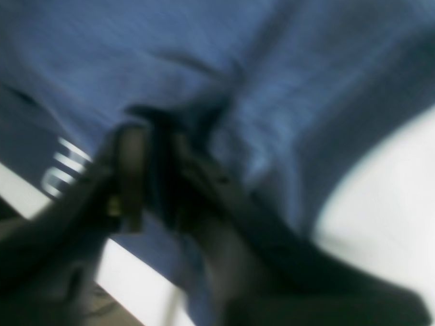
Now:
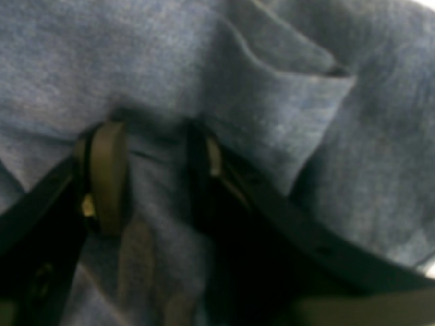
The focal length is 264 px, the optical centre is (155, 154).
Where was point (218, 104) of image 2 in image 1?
[296, 12]
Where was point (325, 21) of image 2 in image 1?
out of view
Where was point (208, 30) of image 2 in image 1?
out of view
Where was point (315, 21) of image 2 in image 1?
out of view
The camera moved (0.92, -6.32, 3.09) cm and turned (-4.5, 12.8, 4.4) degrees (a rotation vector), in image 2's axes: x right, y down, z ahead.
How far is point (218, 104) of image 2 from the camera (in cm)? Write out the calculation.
Match in image 1: (296, 12)
Lens distortion: small
Without the rotation = (296, 12) rotated by (4.5, -12.8, -4.4) degrees = (221, -10)
Parallax in y = -10 - 104 = -114 px
Pixels from centre = -10 - 154 = -164 px
Depth = (focal length · move down - pixels from centre · move ahead) / parallax = (264 · (-6.32) - (-164) · 3.09) / (-114) = (-1668.48 - (-506.76)) / (-114) = -1161.72 / (-114) = 10.2 cm
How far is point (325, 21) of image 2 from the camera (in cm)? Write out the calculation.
Match in image 1: out of view, so can't triangulate
Depth ≈ 9.4 cm
